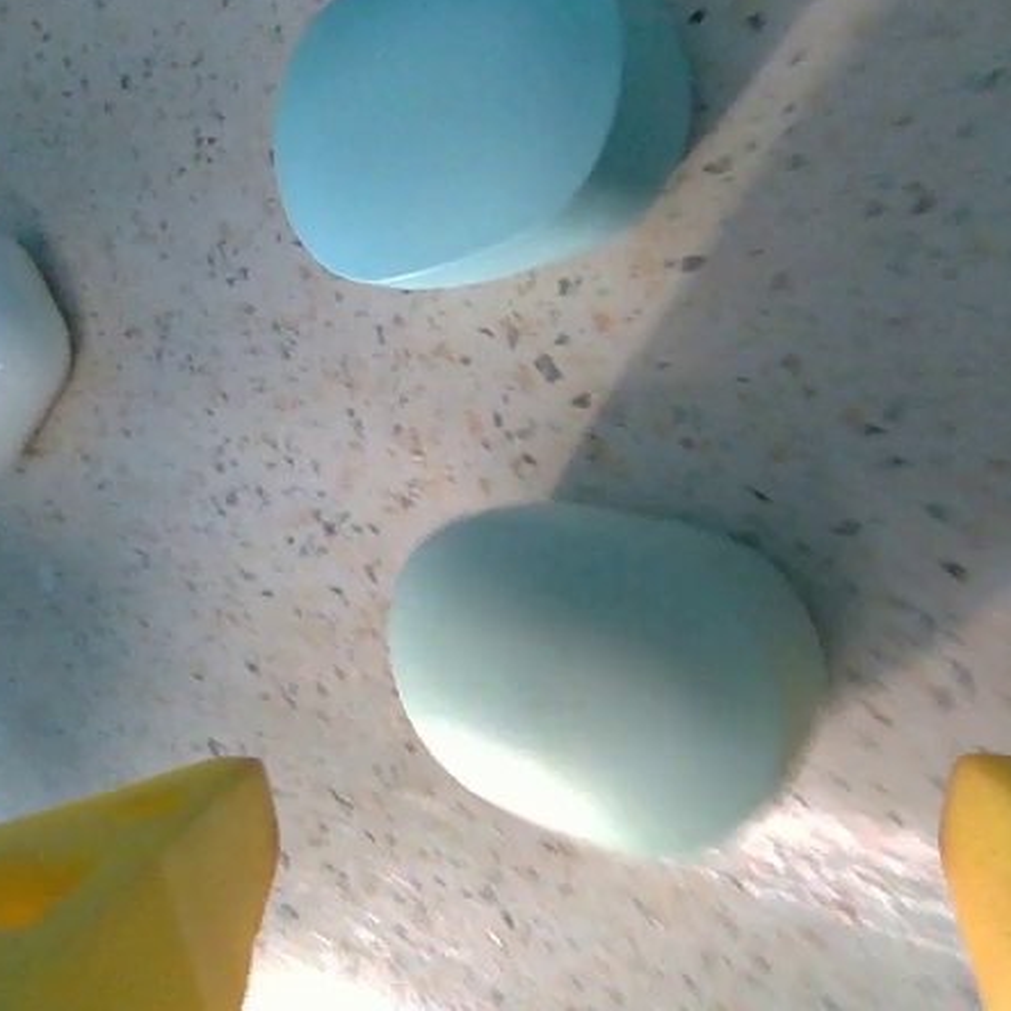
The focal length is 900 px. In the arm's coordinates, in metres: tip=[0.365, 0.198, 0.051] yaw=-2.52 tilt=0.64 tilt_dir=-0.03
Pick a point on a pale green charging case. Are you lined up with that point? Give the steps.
Pale green charging case: at (610, 669)
Going straight down, the gripper lands at: (663, 761)
Error right in the picture ≈ -0.007 m
Error up in the picture ≈ 0.010 m
Picture right, in the arm's axes = (cos(yaw), sin(yaw)) = (cos(-2.52), sin(-2.52)) = (-0.813, -0.582)
Picture up, in the arm's axes = (-sin(yaw), cos(yaw)) = (0.582, -0.813)
Move = error right * picture right + error up * picture up = -0.007 * (-0.813, -0.582) + 0.010 * (0.582, -0.813) = (0.012, -0.004) m
Target = tip + move = (0.365, 0.198) + (0.012, -0.004) = (0.377, 0.194) m
Distance to move = sqrt(0.012^2 + (-0.004)^2) = 0.013 m
Lined up (within 0.02 m)? 0.013 < 0.02, so yes
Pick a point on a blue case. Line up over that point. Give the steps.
Blue case: at (478, 99)
Going straight down, the gripper lands at: (663, 761)
Error right in the picture ≈ -0.023 m
Error up in the picture ≈ 0.078 m
Picture right, in the arm's axes = (cos(yaw), sin(yaw)) = (cos(-2.52), sin(-2.52)) = (-0.813, -0.582)
Picture up, in the arm's axes = (-sin(yaw), cos(yaw)) = (0.582, -0.813)
Move = error right * picture right + error up * picture up = -0.023 * (-0.813, -0.582) + 0.078 * (0.582, -0.813) = (0.064, -0.050) m
Target = tip + move = (0.365, 0.198) + (0.064, -0.050) = (0.429, 0.148) m
Distance to move = sqrt(0.064^2 + (-0.050)^2) = 0.081 m
Lined up before moving (within 0.02 m)? 0.081 >= 0.02, so no
